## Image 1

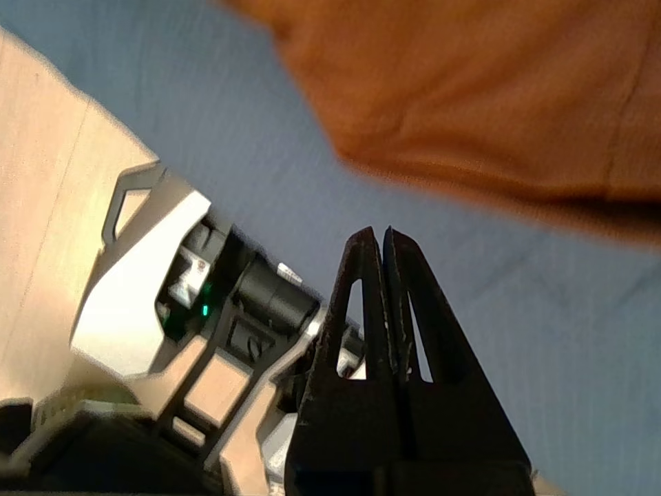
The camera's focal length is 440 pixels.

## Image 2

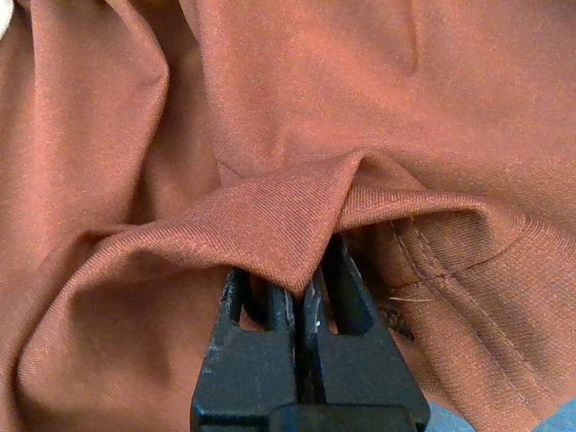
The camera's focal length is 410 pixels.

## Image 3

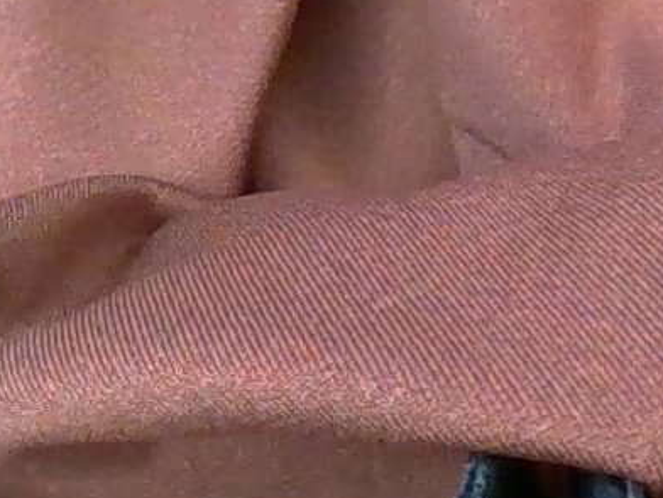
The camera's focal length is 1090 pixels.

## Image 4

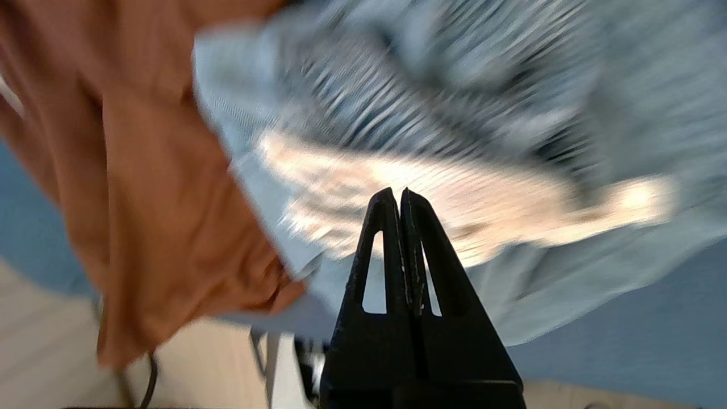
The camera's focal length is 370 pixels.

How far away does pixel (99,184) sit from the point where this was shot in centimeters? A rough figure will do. 33
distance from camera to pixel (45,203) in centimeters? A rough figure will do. 41
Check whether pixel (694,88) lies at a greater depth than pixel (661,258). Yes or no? no
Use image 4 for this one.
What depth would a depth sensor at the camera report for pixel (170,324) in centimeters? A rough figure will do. 35
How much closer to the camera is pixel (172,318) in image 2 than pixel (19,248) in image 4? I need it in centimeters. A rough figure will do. 34
